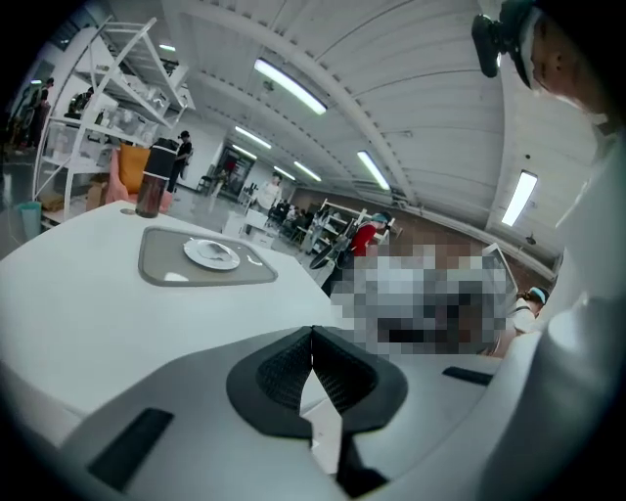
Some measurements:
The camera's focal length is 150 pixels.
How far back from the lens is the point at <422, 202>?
The camera is 11.1ft from the point at <422, 202>.
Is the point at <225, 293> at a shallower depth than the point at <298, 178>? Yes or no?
yes
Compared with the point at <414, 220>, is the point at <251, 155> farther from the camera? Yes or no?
yes
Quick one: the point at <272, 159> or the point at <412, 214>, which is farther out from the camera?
The point at <272, 159> sits farther back.
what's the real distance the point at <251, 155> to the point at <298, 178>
Looks like 6.9ft.
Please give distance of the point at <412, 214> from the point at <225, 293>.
Roughly 14.8ft.
